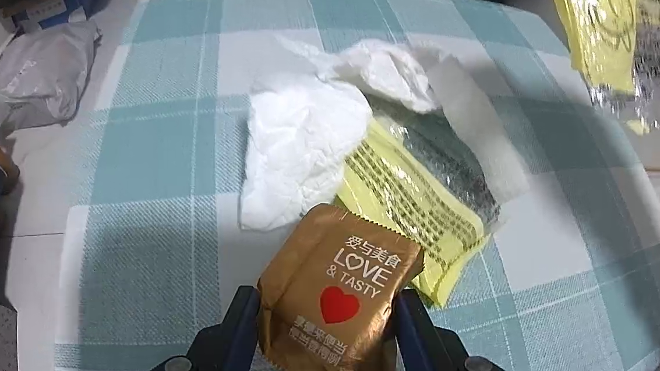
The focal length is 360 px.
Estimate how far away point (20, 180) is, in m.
0.608
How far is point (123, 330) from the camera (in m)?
0.140
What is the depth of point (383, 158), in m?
0.173
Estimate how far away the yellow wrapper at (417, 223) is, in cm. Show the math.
True span ≈ 7.8 cm
Edge pixels: (348, 158), (463, 267)
Span in pixels = √((463 - 348)² + (267 - 158)²) = 158 px
Distance = focal length × true span / span in pixels = 360 × 7.8 / 158 = 17.8 cm
